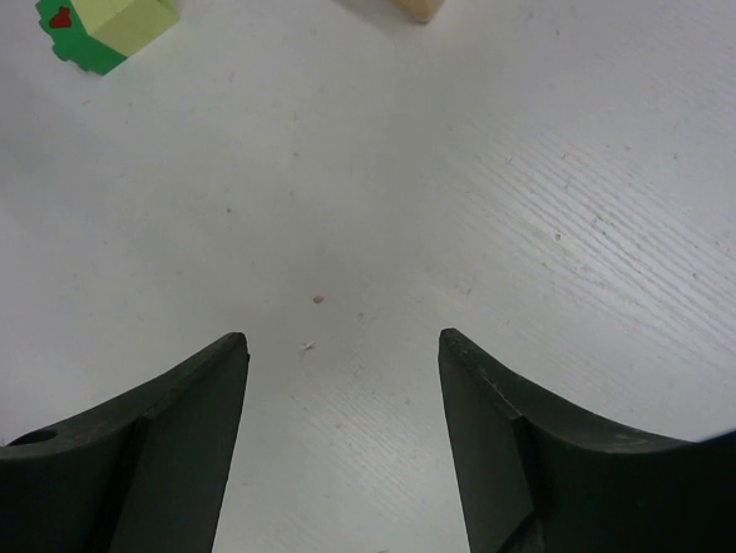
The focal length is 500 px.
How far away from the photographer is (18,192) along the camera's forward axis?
29.7cm

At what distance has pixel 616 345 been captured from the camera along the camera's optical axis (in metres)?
0.241

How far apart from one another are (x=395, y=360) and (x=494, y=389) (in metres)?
0.168

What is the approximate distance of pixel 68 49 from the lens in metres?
0.253

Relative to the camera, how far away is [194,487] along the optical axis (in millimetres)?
100

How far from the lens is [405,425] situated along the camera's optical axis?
0.263m

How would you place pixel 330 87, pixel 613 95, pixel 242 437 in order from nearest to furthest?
1. pixel 613 95
2. pixel 330 87
3. pixel 242 437

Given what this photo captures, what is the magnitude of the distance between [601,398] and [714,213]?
101 millimetres

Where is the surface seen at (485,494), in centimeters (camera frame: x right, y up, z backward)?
(2.3, -4.2, -9.5)

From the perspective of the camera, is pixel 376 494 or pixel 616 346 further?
pixel 376 494

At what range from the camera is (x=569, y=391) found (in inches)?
9.71

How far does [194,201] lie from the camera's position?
0.907 ft

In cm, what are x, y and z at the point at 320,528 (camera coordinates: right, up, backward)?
(-2.7, -14.1, -27.5)

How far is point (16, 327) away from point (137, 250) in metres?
0.100

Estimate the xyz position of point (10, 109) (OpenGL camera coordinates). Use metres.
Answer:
(-0.218, 0.102, -0.295)

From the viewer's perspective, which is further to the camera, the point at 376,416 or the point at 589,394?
the point at 376,416

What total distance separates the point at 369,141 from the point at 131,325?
175mm

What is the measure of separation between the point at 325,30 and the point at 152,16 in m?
0.093

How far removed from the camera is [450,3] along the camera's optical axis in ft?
0.808

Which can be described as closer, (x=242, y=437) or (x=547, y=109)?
(x=547, y=109)

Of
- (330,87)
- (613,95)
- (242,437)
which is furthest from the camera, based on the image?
(242,437)

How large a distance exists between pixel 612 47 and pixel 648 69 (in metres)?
0.020

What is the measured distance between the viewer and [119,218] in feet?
0.937
